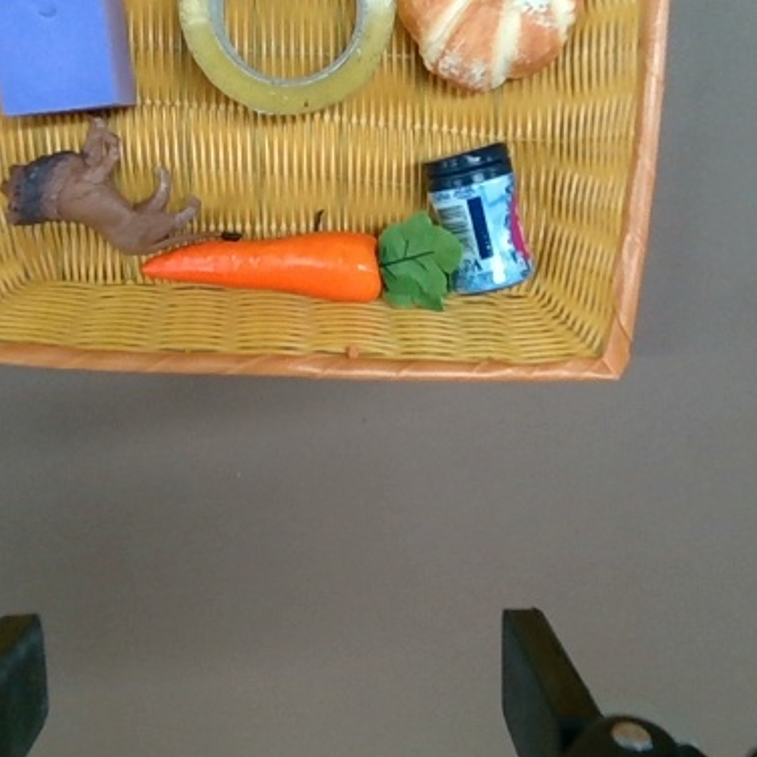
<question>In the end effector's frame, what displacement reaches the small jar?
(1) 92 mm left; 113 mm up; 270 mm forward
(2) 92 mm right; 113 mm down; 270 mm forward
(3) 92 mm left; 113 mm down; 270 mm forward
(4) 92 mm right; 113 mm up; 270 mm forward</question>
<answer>(4) 92 mm right; 113 mm up; 270 mm forward</answer>
